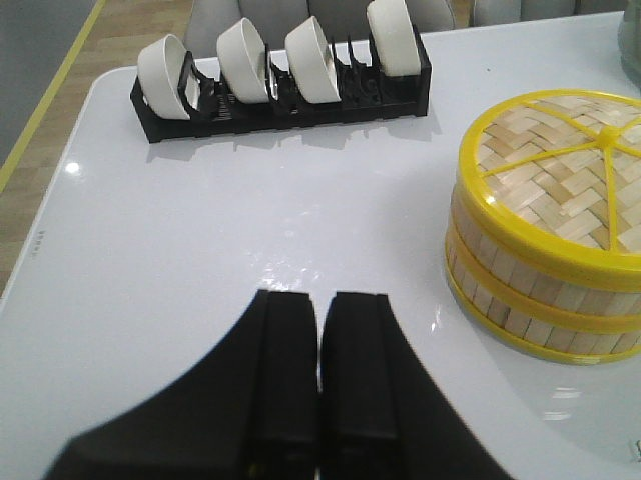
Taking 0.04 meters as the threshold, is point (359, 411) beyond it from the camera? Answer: yes
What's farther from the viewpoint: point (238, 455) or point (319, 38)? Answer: point (319, 38)
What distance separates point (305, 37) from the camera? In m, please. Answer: 0.640 meters
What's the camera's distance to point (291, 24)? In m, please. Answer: 0.954 meters
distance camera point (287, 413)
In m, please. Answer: 0.076 meters
